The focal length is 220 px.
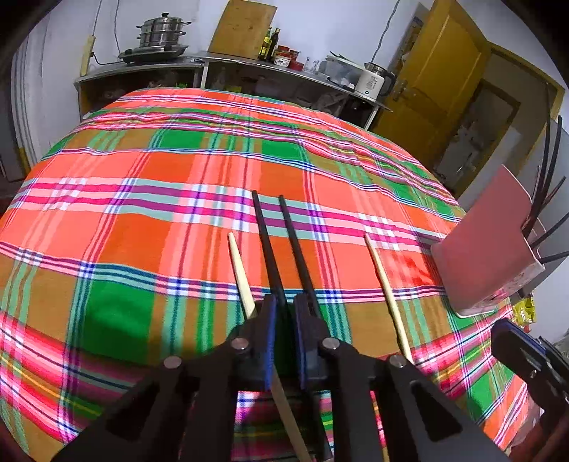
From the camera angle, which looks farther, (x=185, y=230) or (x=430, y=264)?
(x=430, y=264)

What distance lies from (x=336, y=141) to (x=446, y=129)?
1.89 metres

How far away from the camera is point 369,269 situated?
6.58 inches

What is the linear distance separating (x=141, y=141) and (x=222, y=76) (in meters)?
1.24

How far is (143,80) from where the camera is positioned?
730 millimetres

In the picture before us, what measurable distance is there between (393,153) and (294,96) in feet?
3.78

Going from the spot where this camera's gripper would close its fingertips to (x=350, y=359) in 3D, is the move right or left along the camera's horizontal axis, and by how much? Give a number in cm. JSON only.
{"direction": "right", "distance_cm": 2.5}

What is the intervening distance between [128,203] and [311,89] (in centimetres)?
151.0

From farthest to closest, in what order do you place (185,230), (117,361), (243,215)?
(243,215)
(185,230)
(117,361)

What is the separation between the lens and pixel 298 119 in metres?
0.36

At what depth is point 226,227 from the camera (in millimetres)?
149

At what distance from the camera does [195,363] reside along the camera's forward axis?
67mm

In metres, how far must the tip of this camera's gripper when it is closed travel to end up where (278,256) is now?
0.03

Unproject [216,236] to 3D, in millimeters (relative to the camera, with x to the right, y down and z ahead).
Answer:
(-43, -5, 141)

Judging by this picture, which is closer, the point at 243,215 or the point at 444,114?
the point at 243,215

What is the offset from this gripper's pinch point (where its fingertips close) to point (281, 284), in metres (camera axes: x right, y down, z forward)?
(0.000, -0.010, 0.005)

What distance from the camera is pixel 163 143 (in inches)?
7.33

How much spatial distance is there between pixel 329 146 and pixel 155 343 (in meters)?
0.30

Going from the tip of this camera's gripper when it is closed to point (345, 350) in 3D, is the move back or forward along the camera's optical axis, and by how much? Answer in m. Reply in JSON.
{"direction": "back", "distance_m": 0.056}

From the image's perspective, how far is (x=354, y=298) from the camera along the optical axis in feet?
0.48

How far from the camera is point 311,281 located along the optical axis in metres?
0.14

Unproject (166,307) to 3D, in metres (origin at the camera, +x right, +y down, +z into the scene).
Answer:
(-0.062, 0.034, 0.104)

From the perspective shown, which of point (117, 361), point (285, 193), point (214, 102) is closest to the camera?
point (117, 361)

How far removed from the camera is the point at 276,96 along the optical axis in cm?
121.5

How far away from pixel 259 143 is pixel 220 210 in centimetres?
11.3

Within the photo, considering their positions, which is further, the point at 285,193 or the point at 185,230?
the point at 285,193

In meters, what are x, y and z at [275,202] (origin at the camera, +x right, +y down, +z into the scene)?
(-0.005, -0.035, 0.179)
